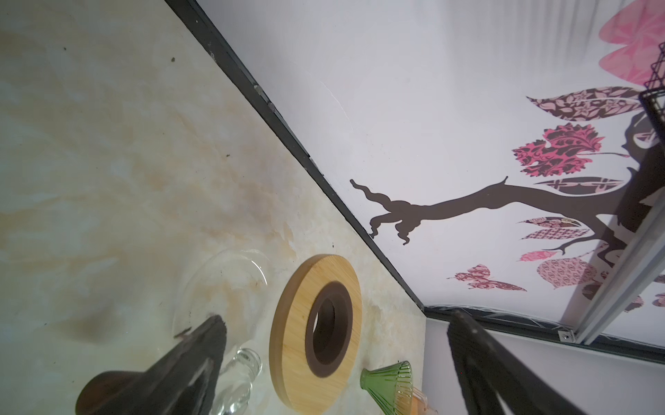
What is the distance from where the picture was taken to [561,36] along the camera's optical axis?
19.7 cm

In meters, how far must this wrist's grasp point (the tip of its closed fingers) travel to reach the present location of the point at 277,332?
0.063

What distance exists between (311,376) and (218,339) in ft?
0.312

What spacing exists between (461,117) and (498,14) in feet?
0.332

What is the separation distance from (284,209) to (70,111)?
0.202 metres

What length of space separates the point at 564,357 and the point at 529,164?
0.740 metres

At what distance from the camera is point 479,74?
238 millimetres

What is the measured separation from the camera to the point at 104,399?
0.414ft

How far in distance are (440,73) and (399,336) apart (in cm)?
60.8

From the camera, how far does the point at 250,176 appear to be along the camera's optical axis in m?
0.269

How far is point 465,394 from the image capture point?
84 millimetres

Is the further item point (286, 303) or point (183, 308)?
point (183, 308)

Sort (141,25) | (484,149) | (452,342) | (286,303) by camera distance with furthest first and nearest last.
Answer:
(484,149), (141,25), (286,303), (452,342)

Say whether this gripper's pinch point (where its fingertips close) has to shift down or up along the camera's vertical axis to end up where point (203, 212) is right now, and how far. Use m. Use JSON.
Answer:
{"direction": "up", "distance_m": 0.038}

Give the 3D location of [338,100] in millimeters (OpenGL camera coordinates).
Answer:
(2, 119, -301)

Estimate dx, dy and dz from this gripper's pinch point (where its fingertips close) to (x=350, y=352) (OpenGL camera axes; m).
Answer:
(0.013, -0.072, -0.102)

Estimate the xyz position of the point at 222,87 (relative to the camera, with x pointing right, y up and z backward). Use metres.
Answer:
(-0.123, 0.111, -0.249)

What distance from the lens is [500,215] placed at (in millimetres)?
409

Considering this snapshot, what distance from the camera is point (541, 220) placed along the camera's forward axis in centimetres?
38.9

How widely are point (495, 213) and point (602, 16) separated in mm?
284

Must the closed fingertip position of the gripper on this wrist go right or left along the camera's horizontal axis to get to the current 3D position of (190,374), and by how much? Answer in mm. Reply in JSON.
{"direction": "left", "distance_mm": 46}

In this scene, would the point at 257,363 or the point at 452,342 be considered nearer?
the point at 452,342

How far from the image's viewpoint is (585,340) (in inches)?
25.11

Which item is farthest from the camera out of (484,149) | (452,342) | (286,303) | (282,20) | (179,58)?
(484,149)

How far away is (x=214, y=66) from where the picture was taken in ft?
0.796

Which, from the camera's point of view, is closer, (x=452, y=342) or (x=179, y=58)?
(x=452, y=342)

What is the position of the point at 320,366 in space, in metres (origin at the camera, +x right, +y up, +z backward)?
(-0.011, -0.112, -0.164)
